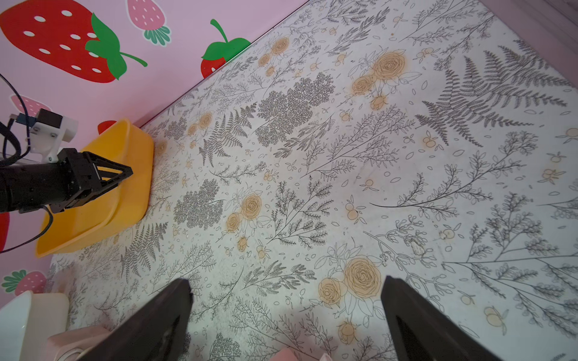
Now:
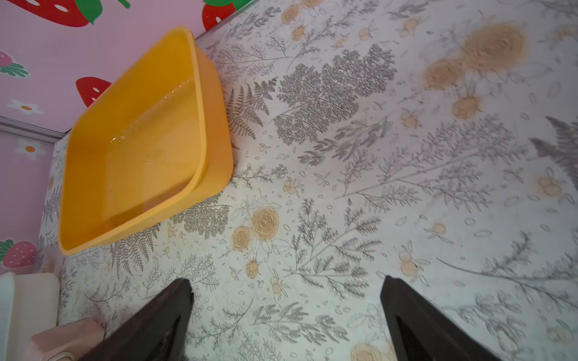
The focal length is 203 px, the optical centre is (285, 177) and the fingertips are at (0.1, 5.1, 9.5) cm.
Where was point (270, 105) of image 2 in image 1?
[252, 121]
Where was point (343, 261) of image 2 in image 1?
[308, 221]
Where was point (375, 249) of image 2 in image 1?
[329, 206]
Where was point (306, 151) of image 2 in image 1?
[279, 148]
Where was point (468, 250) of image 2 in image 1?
[388, 192]
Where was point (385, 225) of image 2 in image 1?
[335, 188]
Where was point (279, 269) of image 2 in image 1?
[263, 239]
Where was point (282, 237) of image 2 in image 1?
[264, 214]
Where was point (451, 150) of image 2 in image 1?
[371, 130]
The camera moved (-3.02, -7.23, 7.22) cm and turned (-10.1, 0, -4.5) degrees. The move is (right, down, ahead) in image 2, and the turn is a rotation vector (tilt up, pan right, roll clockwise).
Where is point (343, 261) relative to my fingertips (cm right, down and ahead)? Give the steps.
In image 1: (308, 221)
Lens distortion: small
Corrected for the turn = (308, 221) rotated by (10.1, 0, 4.5) degrees = (305, 186)
Parallax in y = 186 - 261 = -75 px
Pixels from centre = 186 - 177 = 9 px
Depth = (focal length · move down - pixels from centre · move ahead) / parallax = (203 · (-7.23) - 9 · 7.22) / (-75) = (-1467.69 - 64.98) / (-75) = -1532.67 / (-75) = 20.4 cm
Right of the camera ≈ 5.8 cm
Down from the camera ≈ 8.0 cm
From the fingertips = (right, down, depth) - fingertips = (5.8, 8.0, 20.4) - (0.1, 5.1, 9.5) = (5.7, 2.9, 10.9) cm
Between the fingers? no
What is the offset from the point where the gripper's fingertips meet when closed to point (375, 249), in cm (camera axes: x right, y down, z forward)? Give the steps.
In image 1: (329, 206)
Lens distortion: small
Corrected for the turn = (329, 206) rotated by (10.1, 0, 4.5) degrees = (328, 173)
Parallax in y = 173 - 249 = -76 px
Pixels from centre = 173 - 177 = -4 px
Depth = (focal length · move down - pixels from centre · move ahead) / parallax = (203 · (-7.23) - (-4) · 7.22) / (-76) = (-1467.69 - (-28.88)) / (-76) = -1438.81 / (-76) = 18.9 cm
Right of the camera ≈ 8.4 cm
Down from the camera ≈ 6.3 cm
From the fingertips = (right, down, depth) - fingertips = (8.4, 6.3, 18.9) - (0.1, 5.1, 9.5) = (8.3, 1.2, 9.4) cm
Between the fingers? no
